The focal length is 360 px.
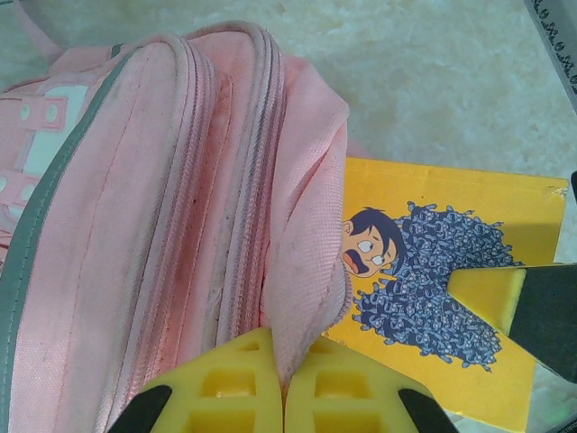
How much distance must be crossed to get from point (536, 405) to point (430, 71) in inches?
17.80

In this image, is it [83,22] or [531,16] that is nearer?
[83,22]

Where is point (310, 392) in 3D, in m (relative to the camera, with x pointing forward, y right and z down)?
(0.063, 0.005, 0.031)

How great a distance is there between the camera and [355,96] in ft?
1.485

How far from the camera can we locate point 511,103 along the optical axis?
0.498 meters

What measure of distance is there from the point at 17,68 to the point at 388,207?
417 mm

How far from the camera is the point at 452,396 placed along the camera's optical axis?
19.9 centimetres

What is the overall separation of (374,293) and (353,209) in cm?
5.5

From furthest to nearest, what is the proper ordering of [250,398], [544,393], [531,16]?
1. [531,16]
2. [544,393]
3. [250,398]

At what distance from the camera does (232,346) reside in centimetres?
8.0

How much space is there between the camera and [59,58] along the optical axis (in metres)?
0.378

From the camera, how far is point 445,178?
0.219m

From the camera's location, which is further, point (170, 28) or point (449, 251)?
point (170, 28)

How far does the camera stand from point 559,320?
0.563 feet

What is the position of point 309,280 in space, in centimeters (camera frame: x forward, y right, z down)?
(7.7, 0.6, 1.3)

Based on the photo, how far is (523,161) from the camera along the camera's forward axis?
0.488 m

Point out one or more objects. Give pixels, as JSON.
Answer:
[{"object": "large pink fabric backpack", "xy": [135, 225]}]

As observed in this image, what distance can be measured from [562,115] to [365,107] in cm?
30.7
